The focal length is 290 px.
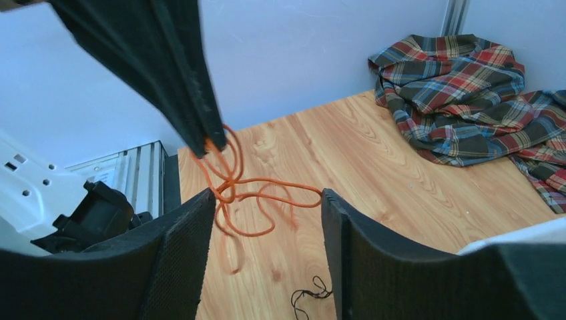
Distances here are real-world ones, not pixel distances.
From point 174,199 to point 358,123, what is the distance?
38.3 centimetres

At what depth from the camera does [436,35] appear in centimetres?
69.0

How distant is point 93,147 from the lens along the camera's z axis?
1.983 feet

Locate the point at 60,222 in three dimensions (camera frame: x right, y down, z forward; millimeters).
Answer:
(-218, 63, 281)

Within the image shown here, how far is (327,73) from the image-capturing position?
66.0 cm

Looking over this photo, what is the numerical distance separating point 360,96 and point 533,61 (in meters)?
0.323

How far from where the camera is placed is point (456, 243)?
0.369 m

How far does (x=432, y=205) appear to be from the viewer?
417 millimetres

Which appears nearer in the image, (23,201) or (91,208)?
(23,201)

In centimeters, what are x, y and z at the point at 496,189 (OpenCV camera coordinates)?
(31.9, 4.6, 42.0)

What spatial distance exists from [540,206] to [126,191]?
65.9 cm

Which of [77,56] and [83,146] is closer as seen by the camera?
[77,56]

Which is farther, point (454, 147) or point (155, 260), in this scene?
point (454, 147)

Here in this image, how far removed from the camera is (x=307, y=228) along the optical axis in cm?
41.8

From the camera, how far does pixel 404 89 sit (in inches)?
22.71

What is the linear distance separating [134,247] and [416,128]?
516 millimetres

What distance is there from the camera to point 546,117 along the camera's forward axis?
478 mm

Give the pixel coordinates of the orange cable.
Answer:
(267,183)
